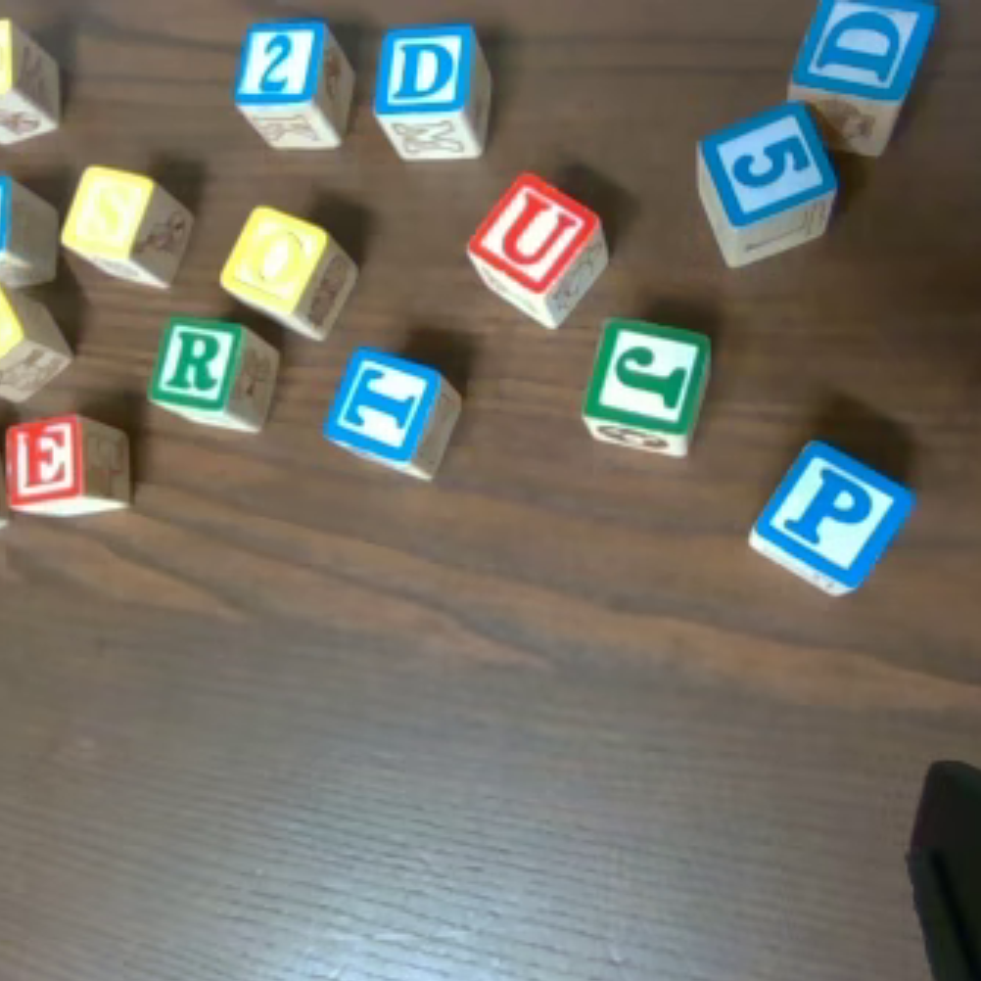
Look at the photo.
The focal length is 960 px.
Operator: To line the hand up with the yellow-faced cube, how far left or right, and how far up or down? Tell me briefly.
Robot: Shift 0.036 m to the left and 0.019 m up.
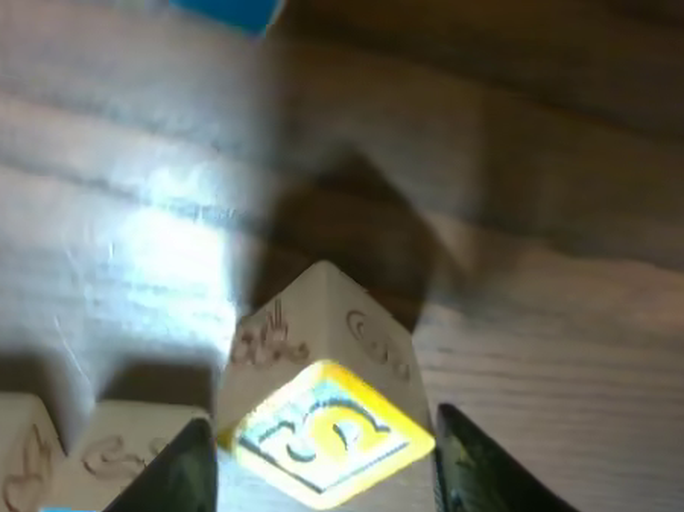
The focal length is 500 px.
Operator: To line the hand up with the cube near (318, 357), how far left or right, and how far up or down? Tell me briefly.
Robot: Shift 0.002 m to the right and 0.024 m up.
